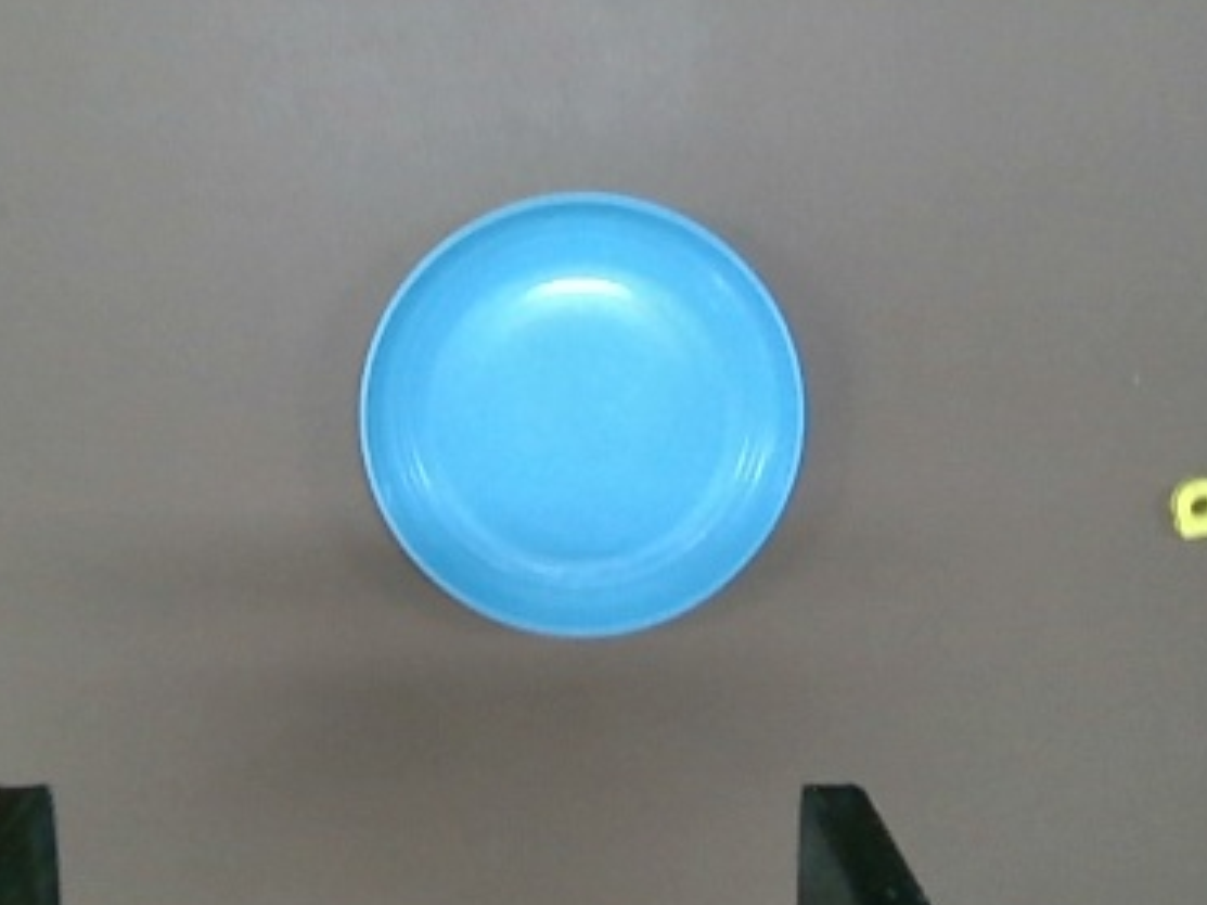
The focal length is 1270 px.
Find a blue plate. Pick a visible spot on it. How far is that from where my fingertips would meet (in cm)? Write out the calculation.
Where the fingertips would meet: pixel (431, 813), depth ≈ 16.4 cm
Blue plate: pixel (583, 389), depth ≈ 57.9 cm
Forward = object depth − fingertip depth = 57.9 − 16.4 = 41.5 cm
Right of the fingertips ≈ 4.4 cm
Down from the fingertips ≈ -3.8 cm
Distance = √(forward² + right² + down²) = √(41.5² + 4.4² + (-3.8)²) = 41.9 cm
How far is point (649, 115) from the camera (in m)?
0.58
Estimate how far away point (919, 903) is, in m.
0.12
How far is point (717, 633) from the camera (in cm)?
59.1
